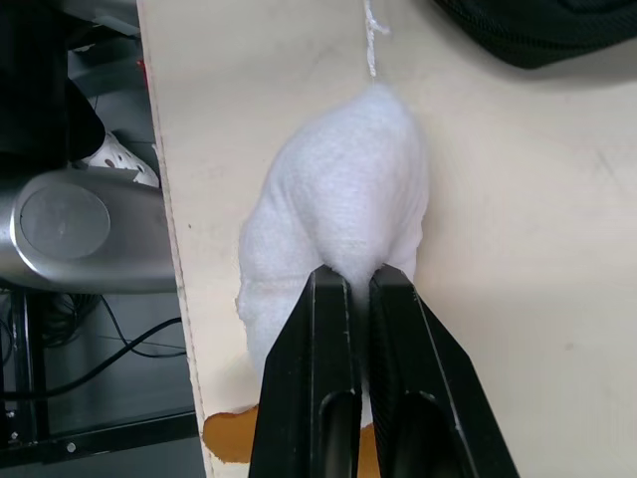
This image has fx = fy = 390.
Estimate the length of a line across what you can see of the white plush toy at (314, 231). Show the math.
Actual size: about 6.2 cm
Edges: (241, 278), (425, 162)
Size in the image = sqrt((425 - 241)^2 + (278 - 162)^2) = 218 px
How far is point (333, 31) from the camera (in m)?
0.17
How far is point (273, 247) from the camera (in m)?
0.10
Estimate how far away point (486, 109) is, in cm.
15.5
